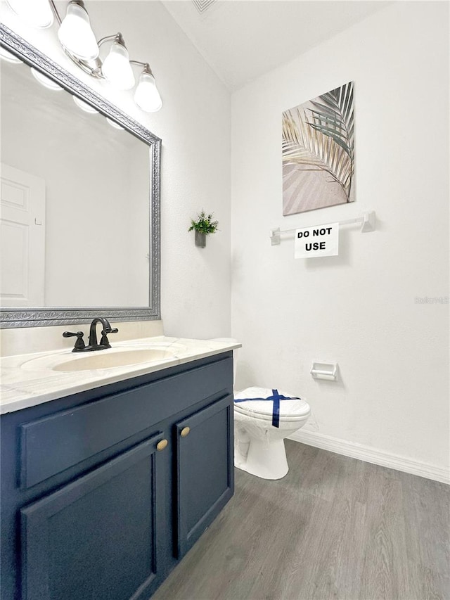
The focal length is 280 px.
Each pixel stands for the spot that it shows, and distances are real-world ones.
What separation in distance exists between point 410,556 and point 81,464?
1277 millimetres

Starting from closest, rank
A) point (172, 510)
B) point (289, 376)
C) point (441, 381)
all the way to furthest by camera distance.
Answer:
point (172, 510)
point (441, 381)
point (289, 376)

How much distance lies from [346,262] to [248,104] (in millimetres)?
1525

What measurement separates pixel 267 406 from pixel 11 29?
1913 millimetres

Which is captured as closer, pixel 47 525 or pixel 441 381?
pixel 47 525

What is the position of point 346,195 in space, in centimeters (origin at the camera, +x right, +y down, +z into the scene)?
(79, -68, 181)

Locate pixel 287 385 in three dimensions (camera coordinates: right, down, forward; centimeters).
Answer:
(46, 63, 204)

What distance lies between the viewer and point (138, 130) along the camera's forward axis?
1.49 meters

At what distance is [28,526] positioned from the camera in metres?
0.56

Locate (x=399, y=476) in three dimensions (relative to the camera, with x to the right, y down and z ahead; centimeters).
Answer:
(99, 100, 158)

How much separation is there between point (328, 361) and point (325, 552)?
1.02 m

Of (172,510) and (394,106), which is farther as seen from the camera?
(394,106)

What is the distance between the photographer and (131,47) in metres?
1.47

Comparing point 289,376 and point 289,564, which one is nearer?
point 289,564

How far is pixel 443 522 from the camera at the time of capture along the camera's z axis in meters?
1.25

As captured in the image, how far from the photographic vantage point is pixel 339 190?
1836 millimetres

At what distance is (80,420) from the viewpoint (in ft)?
2.18

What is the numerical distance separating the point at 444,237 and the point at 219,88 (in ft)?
6.37

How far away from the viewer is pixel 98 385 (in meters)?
0.69

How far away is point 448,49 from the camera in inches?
59.8

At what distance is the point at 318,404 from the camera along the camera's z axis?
1.92m

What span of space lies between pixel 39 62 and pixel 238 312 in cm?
179

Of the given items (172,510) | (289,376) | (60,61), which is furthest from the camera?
(289,376)
